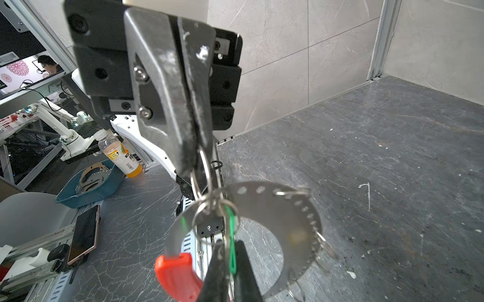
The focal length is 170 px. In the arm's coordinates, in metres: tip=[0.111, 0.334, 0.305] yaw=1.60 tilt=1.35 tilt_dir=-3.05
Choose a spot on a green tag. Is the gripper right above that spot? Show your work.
Green tag: pixel (232, 235)
Where the gripper would land: (229, 247)
Offset right in the picture: about 0.006 m
Offset up in the picture: about -0.001 m
Picture right, in the arm's axes = (cos(yaw), sin(yaw)) = (cos(1.60), sin(1.60)) = (-0.029, 1.000)
Picture up, in the arm's axes = (-sin(yaw), cos(yaw)) = (-1.000, -0.029)
Move = offset right * picture right + offset up * picture up = 0.006 * (-0.029, 1.000) + (-0.001) * (-1.000, -0.029) = (0.001, 0.006) m
New position = tip + move = (0.111, 0.334) + (0.001, 0.006) = (0.112, 0.340) m
Length of the move = sqrt(0.001^2 + 0.006^2) = 0.006 m
Lined up (within 0.02 m)? 0.006 < 0.02, so yes
